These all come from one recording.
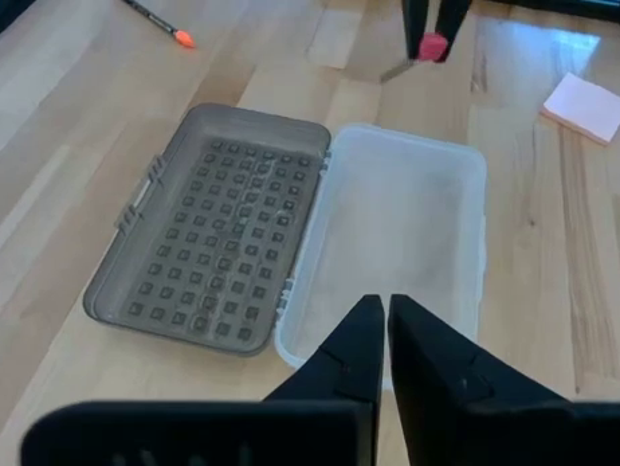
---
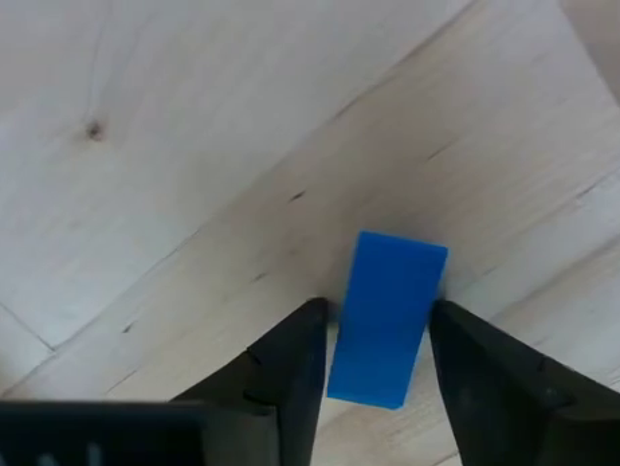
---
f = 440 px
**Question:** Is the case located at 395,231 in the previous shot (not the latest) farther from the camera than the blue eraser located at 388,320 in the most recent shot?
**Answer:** Yes.

